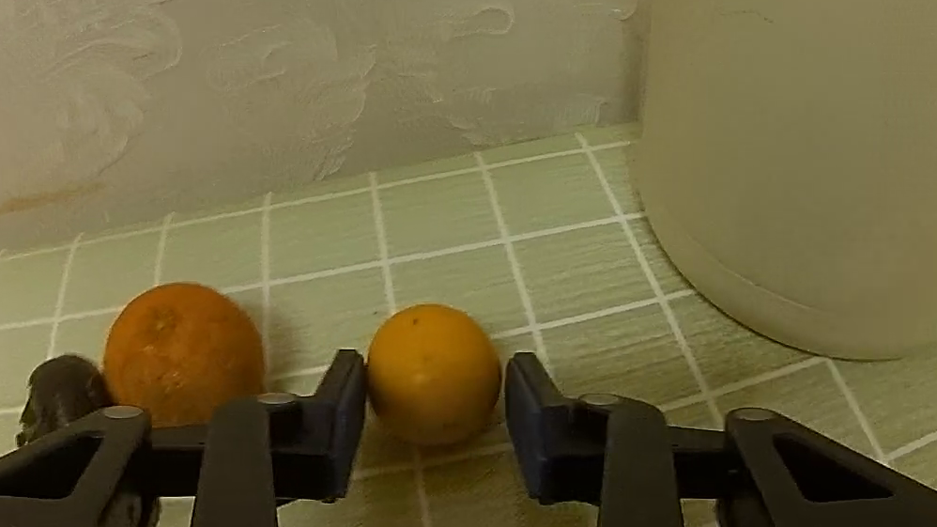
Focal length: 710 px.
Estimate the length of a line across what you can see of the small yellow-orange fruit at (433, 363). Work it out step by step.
True size ≈ 3.4 cm
Edge pixels: (427, 304), (442, 447)
Size in the image = √((442 − 427)² + (447 − 304)²) = 144 px
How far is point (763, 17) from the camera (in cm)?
12.6
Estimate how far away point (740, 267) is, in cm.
16.6
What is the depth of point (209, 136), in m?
0.250
